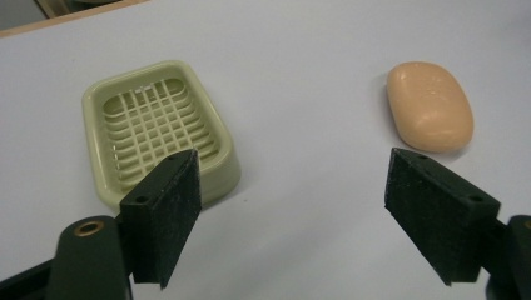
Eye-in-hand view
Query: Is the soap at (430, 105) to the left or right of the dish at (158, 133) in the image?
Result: right
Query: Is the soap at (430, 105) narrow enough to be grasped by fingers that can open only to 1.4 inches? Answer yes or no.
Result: no
